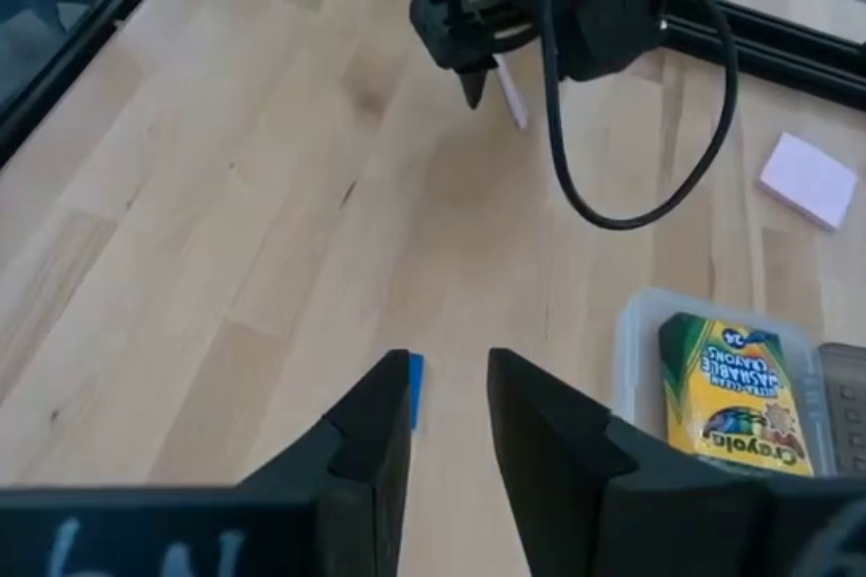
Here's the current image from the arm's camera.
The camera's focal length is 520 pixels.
Could you tell me whether the green-and-yellow crayon box would fit into a gap 4 cm wide? Answer in JSON.
Answer: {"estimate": false}
How far is the green-and-yellow crayon box from me, looking through this camera? Measure in centimeters. Answer in JSON.
Answer: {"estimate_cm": 31.2}
